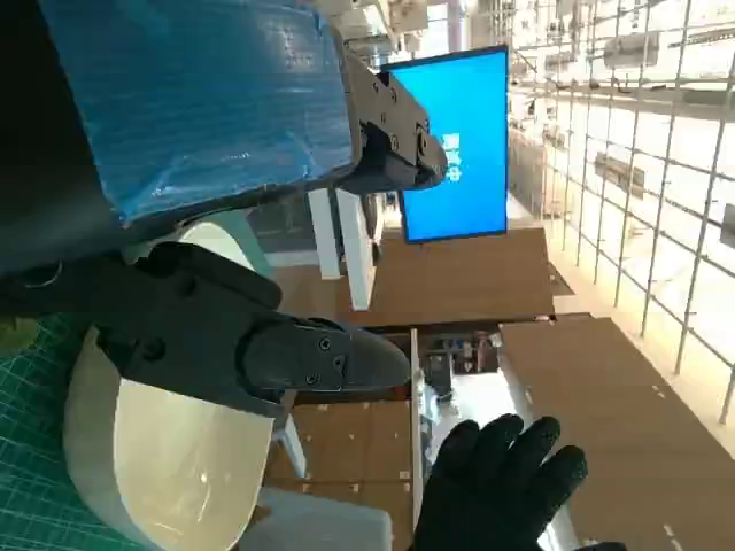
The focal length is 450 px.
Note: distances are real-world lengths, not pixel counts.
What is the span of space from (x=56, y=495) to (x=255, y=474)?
186 mm

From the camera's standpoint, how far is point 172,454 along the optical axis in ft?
1.190

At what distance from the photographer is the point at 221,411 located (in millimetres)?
432

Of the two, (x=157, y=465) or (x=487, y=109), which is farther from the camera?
(x=487, y=109)

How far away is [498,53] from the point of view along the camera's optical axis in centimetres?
124.2

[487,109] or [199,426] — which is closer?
[199,426]

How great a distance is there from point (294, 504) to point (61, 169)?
1217 millimetres

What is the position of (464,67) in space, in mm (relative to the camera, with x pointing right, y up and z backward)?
(280, 599, -1269)

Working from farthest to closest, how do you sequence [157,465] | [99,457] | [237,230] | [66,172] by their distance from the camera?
[237,230]
[157,465]
[99,457]
[66,172]

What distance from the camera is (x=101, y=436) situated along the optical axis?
9.37 inches

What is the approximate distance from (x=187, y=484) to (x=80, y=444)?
15.1 centimetres

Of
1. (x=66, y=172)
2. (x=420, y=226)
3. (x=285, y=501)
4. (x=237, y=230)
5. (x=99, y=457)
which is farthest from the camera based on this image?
(x=420, y=226)

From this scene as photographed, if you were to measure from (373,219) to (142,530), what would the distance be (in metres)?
1.368

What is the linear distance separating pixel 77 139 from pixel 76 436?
254mm

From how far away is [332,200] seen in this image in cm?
132.7

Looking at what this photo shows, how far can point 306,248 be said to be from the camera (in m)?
1.737

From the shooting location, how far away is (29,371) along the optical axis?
9.42 inches

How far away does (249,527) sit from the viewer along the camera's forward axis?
3.634 feet

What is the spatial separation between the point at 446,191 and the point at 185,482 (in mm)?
1265

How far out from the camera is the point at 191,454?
0.386 meters

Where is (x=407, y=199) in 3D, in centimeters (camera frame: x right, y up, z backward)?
(13.8, 26.5, -151.0)

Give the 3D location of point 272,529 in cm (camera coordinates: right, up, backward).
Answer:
(-22.8, -61.6, -109.5)

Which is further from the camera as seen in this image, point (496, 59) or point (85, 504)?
point (496, 59)
